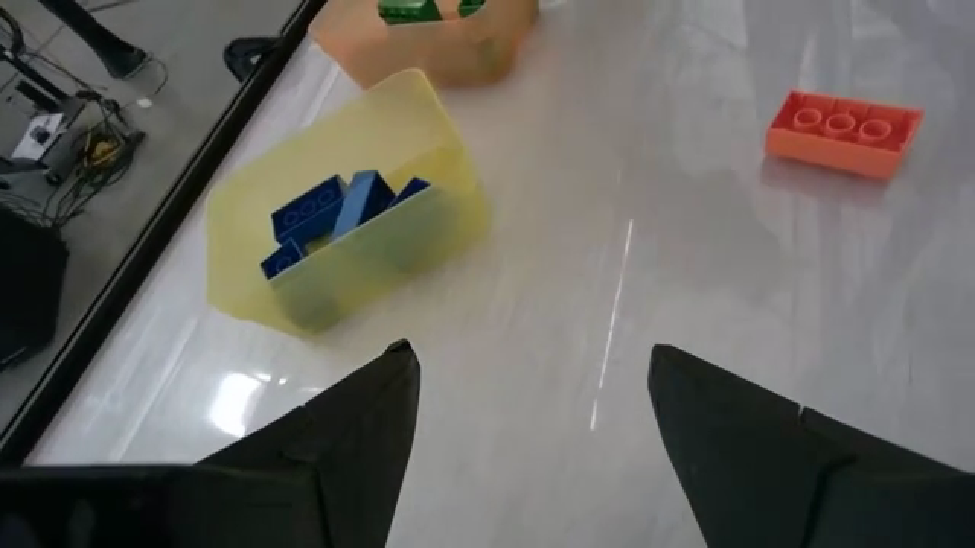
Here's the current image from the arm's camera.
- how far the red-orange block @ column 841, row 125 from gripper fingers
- 26 cm
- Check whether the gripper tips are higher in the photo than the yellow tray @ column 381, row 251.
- no
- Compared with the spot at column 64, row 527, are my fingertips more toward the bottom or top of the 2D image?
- top
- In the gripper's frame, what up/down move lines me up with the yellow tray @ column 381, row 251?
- 3 cm down
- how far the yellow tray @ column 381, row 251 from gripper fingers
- 22 cm
